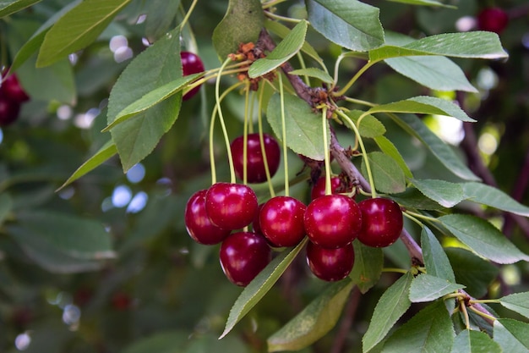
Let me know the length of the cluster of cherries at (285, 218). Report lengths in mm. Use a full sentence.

The longest visible dimension of the cluster of cherries at (285, 218) is 81 millimetres.

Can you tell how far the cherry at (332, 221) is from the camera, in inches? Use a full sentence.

Seen from the camera, the cherry at (332, 221) lies at a depth of 13.3 inches.

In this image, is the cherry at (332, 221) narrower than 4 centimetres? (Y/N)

Y

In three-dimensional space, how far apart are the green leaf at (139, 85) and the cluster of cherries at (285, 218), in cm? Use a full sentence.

The vector from the green leaf at (139, 85) to the cluster of cherries at (285, 218) has a length of 8.8 centimetres.

